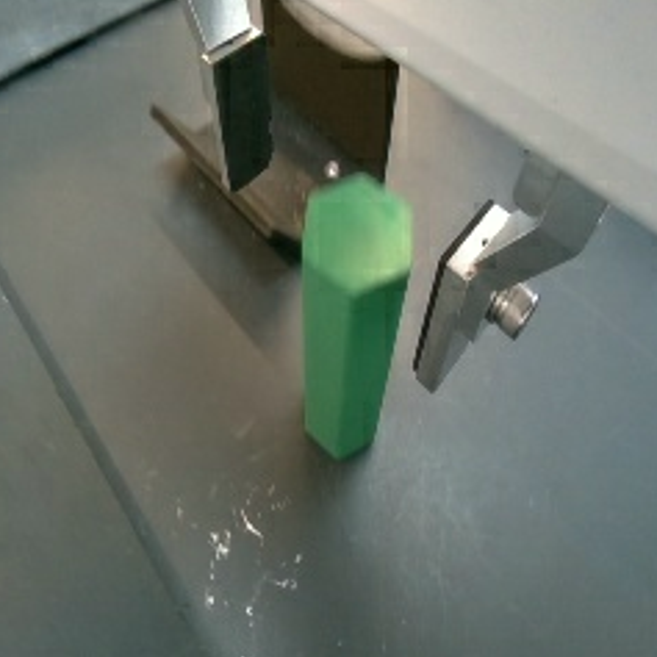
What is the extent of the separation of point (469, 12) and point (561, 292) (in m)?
0.236

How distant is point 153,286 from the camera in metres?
0.261

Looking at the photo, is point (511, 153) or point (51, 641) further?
point (511, 153)

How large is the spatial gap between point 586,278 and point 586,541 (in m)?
0.127

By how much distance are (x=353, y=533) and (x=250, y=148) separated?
136mm

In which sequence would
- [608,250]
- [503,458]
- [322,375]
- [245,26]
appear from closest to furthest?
[245,26] < [322,375] < [503,458] < [608,250]

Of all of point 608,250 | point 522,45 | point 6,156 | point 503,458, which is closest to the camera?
point 522,45

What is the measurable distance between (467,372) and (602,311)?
0.094m

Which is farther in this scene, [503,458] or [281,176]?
[281,176]

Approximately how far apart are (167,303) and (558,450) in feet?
0.735

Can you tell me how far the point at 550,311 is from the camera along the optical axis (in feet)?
0.861

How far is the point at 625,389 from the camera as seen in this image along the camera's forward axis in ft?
0.791

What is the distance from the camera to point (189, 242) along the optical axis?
0.911 ft

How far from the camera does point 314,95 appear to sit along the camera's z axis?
0.310 meters

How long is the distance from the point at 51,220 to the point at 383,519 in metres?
0.258

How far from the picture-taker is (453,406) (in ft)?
0.765

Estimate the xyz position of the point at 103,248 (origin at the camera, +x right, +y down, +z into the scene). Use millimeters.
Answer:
(-146, -39, 274)

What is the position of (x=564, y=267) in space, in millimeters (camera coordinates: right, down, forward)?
(149, -29, 279)

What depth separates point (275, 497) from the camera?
0.208m

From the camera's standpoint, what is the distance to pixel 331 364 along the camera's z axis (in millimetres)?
167

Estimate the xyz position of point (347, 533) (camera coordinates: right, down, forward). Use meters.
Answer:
(0.009, 0.072, 0.202)

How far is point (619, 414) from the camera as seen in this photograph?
0.768ft

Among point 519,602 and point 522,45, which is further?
point 519,602
